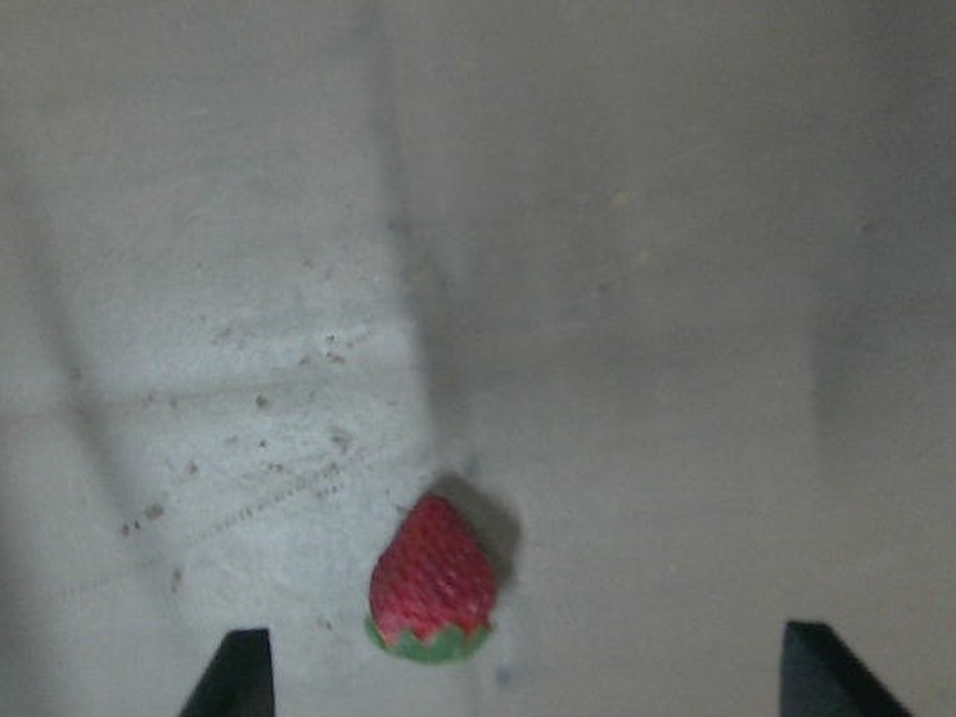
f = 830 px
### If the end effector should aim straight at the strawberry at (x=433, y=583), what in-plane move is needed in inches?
left 0.7 inches / up 0.0 inches

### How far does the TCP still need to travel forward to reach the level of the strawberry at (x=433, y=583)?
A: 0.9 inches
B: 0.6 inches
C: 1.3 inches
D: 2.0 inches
C

